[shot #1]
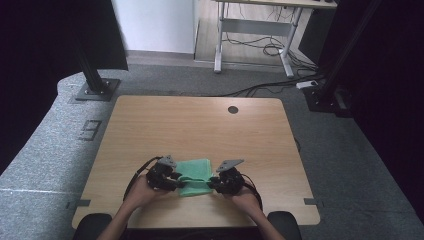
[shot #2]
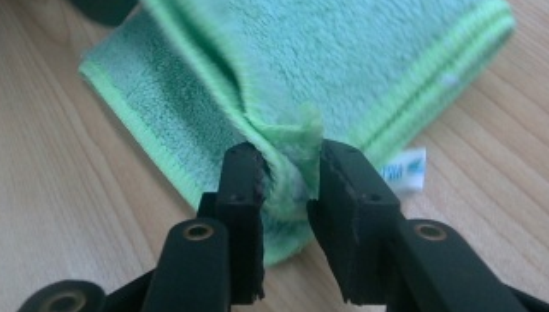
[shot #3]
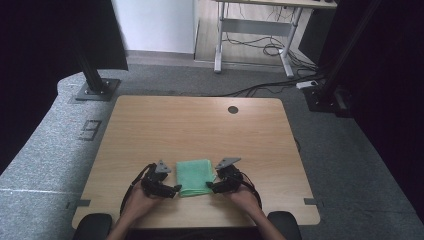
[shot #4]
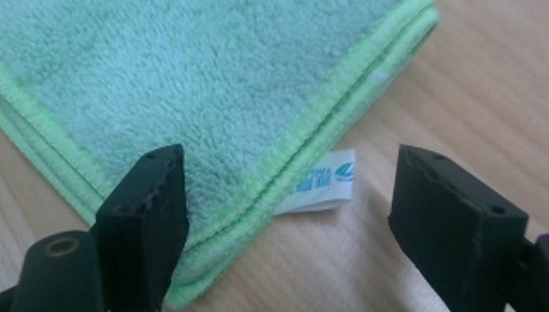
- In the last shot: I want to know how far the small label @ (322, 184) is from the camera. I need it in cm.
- approx. 11.6 centimetres
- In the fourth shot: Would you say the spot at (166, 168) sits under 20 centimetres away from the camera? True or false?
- true
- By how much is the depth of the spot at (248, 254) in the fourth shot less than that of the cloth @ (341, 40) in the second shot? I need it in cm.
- 2.5 centimetres
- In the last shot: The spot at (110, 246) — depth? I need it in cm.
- approx. 6.4 centimetres
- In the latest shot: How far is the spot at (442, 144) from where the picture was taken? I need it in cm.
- approx. 12.6 centimetres
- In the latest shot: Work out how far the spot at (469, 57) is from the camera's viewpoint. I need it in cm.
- approx. 13.9 centimetres
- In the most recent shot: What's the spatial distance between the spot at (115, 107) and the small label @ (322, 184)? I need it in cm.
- approx. 6.5 centimetres
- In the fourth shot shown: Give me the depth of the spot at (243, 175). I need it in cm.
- approx. 11.2 centimetres
